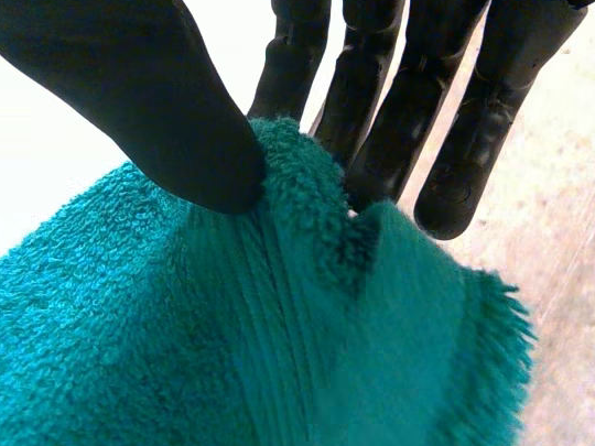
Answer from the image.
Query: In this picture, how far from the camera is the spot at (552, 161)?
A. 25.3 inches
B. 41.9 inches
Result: A
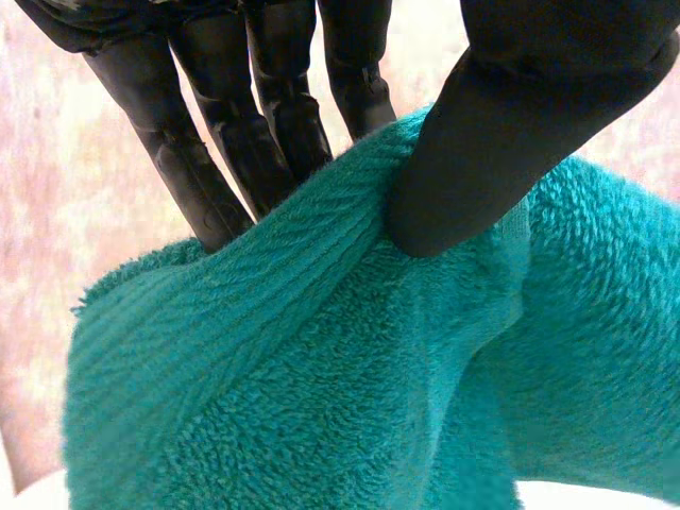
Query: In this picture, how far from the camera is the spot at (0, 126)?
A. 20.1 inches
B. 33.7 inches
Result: A
